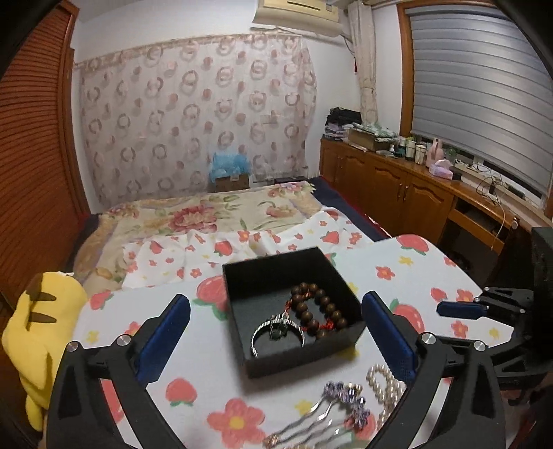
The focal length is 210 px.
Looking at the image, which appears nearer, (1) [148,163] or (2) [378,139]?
(2) [378,139]

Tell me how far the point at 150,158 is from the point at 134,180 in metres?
0.275

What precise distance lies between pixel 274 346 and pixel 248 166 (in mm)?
1890

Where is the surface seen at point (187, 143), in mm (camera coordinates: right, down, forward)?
(-811, -832, 1691)

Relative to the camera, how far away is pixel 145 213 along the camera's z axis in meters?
1.056

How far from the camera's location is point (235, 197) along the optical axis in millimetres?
1254

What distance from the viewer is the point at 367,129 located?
1450mm

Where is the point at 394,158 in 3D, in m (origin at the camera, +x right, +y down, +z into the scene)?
(0.922, -0.597, 1.402)

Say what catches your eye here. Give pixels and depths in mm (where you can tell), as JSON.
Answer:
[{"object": "silver bangle", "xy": [272, 331]}, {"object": "floral bedspread", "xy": [207, 214], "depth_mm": 1088}, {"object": "brown wooden bead bracelet", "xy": [319, 307]}, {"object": "strawberry-print cloth", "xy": [207, 397], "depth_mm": 162}, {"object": "pearl string", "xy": [384, 383]}, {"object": "yellow plush toy", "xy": [37, 331]}]

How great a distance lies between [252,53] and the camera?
1.411m

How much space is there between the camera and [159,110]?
56.14 inches

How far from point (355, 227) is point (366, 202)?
86.7cm

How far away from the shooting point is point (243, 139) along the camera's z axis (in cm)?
187.1

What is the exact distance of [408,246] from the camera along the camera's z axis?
37.8 centimetres

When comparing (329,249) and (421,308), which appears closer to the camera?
(421,308)

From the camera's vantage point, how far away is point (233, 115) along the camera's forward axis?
1.714m

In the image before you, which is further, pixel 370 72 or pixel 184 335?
pixel 370 72

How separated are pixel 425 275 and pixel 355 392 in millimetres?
253
